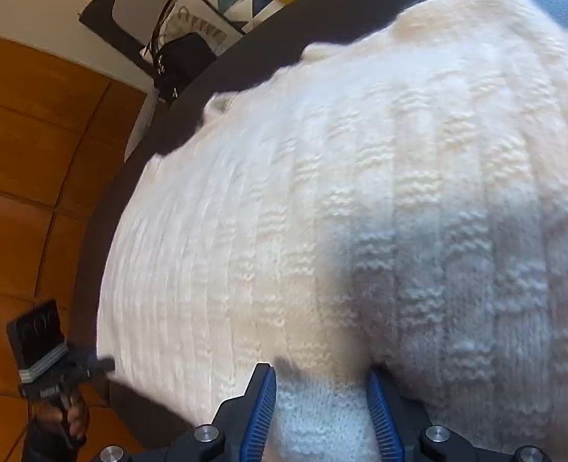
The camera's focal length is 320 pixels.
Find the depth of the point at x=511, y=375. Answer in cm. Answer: 6.4 centimetres.
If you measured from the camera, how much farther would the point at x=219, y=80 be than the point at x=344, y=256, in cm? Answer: 30.8 centimetres.
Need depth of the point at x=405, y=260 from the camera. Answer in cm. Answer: 8.9 centimetres.
